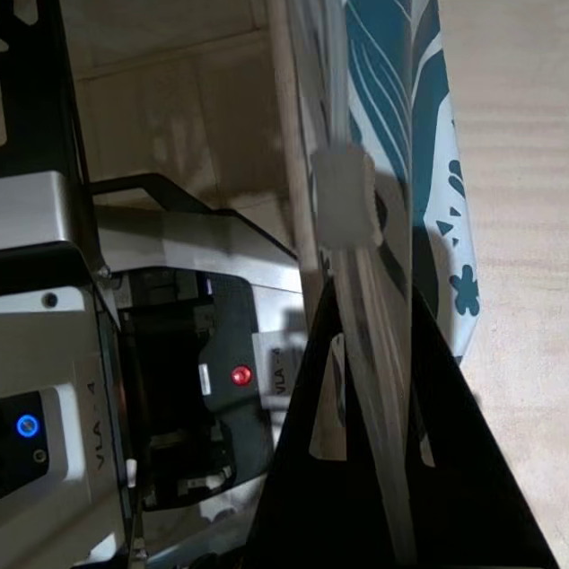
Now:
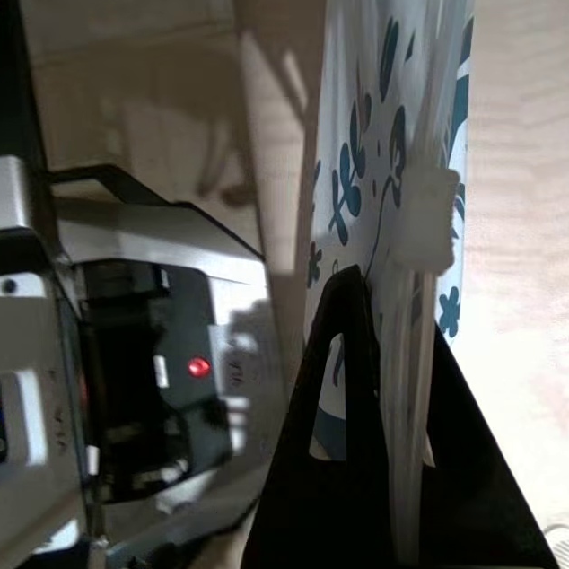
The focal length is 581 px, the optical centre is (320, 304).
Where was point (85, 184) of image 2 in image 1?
[131, 193]
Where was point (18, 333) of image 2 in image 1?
[56, 348]
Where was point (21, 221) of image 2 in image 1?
[62, 235]
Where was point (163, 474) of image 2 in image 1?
[207, 481]
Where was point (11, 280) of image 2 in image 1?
[52, 294]
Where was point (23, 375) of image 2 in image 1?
[62, 390]
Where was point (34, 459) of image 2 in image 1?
[72, 474]
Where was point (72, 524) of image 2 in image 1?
[111, 537]
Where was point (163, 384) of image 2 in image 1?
[207, 392]
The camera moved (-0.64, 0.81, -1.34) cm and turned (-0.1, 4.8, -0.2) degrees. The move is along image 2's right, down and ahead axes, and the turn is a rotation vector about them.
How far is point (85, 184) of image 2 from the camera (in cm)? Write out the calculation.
Match in image 1: (131, 193)
Lens distortion: small
Corrected for the turn = (131, 193) rotated by (0.1, -4.8, 0.2) degrees = (76, 188)
Parallax in x = 76 - 85 = -9 px, too small to triangulate
Depth ≈ 84.0 cm
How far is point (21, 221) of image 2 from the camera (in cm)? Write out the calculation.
Match in image 1: (62, 235)
Lens distortion: small
Corrected for the turn = (62, 235) rotated by (0.1, -4.8, 0.2) degrees = (2, 230)
Parallax in x = 2 - 21 = -19 px
Pixels from centre = 2 - 320 = -318 px
Depth = (focal length * move right - pixels from centre * move ahead) / parallax = (581 * (-0.64) - (-318) * (-1.34)) / (-19) = (-371.84 - 426.12) / (-19) = -797.96 / (-19) = 42.0 cm
